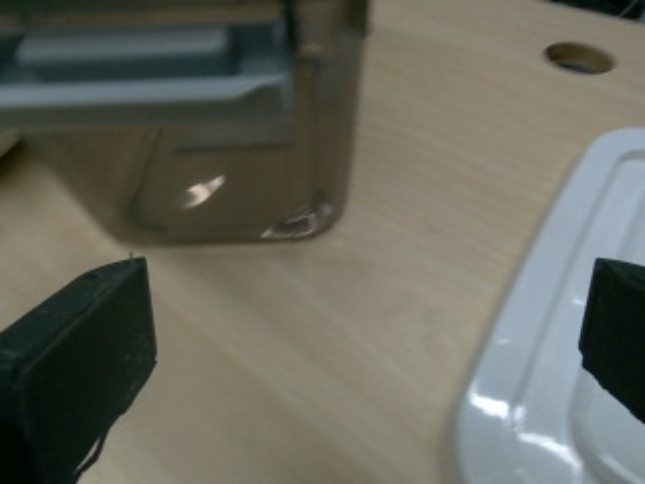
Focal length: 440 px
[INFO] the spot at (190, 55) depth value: 11.2 cm
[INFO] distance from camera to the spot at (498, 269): 20.3 cm
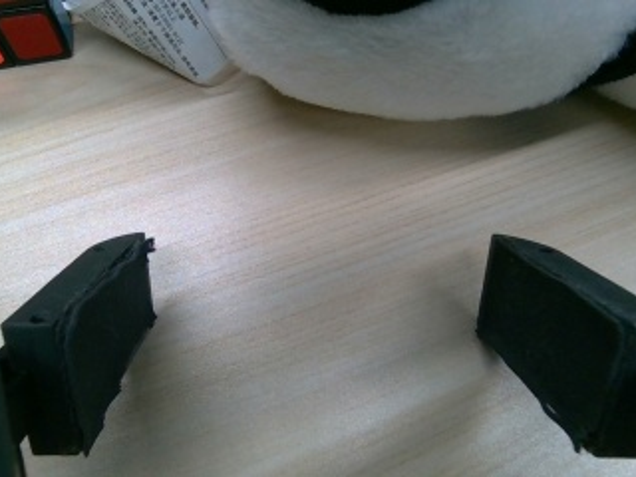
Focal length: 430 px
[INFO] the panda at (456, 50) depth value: 8.1 cm
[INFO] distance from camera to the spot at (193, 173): 12.3 cm
